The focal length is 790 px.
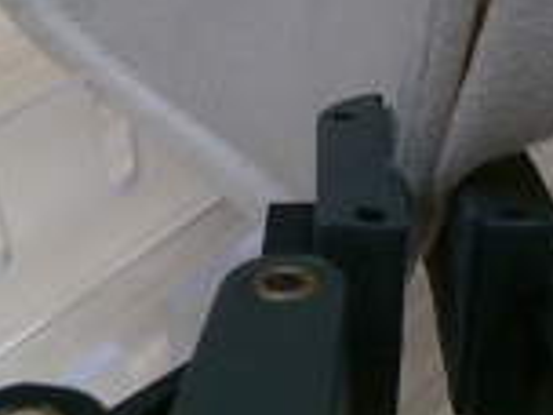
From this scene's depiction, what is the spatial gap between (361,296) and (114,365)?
138mm

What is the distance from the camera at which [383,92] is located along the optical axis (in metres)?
0.120

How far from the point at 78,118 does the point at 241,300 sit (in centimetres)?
13.2

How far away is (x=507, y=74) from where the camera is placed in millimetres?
82

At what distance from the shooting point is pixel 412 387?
0.205 m

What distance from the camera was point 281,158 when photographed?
160 millimetres

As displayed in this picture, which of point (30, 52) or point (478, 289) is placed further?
point (30, 52)

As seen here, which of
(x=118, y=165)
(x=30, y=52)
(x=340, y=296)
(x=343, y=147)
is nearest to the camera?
(x=340, y=296)

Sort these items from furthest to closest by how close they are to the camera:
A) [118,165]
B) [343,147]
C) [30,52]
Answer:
[30,52] → [118,165] → [343,147]

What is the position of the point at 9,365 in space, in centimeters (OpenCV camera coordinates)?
(-6.7, 4.0, 21.0)

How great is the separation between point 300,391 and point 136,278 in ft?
0.557

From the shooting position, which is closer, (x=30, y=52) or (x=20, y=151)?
(x=20, y=151)

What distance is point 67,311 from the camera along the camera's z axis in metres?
0.221

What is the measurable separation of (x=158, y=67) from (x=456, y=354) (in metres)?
0.108

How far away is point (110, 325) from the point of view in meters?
0.218

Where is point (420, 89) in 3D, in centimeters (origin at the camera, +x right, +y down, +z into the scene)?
(1.7, -1.4, 9.2)

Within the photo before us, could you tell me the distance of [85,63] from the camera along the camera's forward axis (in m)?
0.178

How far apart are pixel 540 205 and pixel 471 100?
1.4 cm

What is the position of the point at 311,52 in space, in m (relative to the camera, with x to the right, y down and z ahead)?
(0.006, -0.028, 0.142)

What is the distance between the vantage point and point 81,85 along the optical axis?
0.187 metres

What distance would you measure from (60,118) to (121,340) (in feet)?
0.202

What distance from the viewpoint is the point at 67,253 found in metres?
0.215
